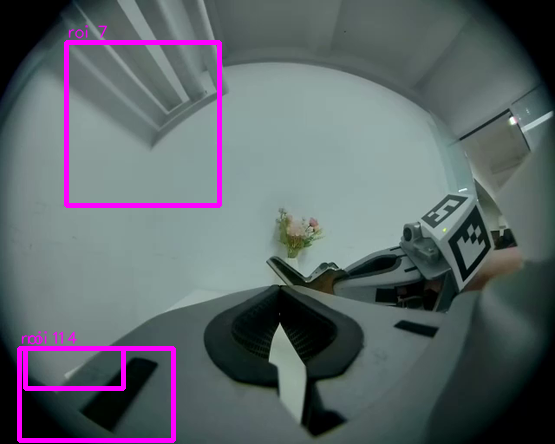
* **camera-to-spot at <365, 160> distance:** 61.9 cm.
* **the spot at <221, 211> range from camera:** 59.5 cm.
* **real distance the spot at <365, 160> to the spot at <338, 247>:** 51.0 cm.
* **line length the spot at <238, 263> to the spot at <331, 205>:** 52.0 cm.
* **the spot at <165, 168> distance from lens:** 62.3 cm.
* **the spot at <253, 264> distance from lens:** 57.5 cm.
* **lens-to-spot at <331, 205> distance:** 59.8 cm.
